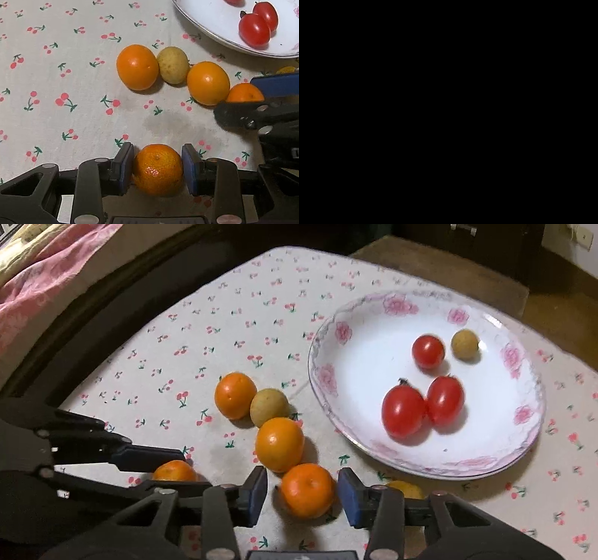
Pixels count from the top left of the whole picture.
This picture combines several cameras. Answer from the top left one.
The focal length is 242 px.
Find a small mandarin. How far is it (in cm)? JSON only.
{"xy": [157, 174], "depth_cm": 13.9}
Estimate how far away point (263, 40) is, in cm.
21.5
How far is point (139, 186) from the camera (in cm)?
14.5
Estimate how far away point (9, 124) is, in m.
0.17
